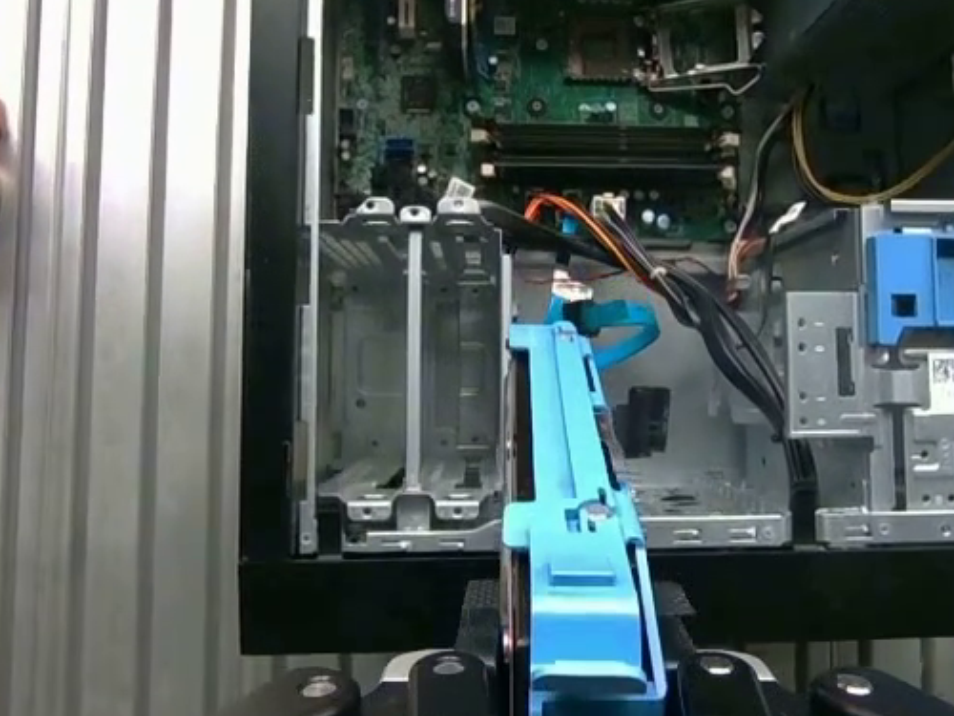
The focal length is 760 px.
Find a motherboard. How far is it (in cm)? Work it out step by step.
Pixel: (548, 37)
Edges: (340, 50), (750, 50)
Size in pixels = 750 − 340 = 410 px
True size ≈ 24.5 cm
Distance from the camera = focal length × true size / size in pixels = 760 × 24.5 / 410 = 45.4 cm
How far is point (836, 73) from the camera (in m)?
0.440
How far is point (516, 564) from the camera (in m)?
0.132
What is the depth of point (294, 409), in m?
0.289
